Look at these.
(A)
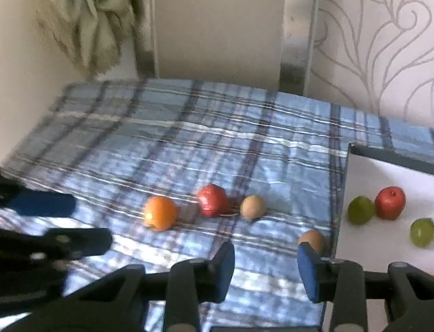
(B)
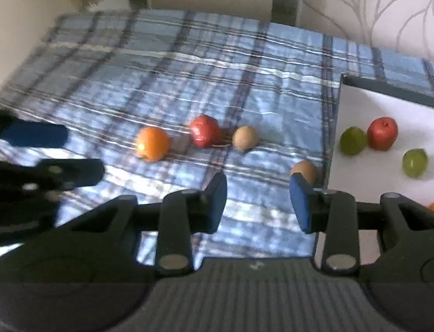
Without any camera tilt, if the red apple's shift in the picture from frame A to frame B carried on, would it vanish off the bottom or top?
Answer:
top
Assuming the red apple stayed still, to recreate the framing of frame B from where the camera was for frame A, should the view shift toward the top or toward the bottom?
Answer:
toward the bottom
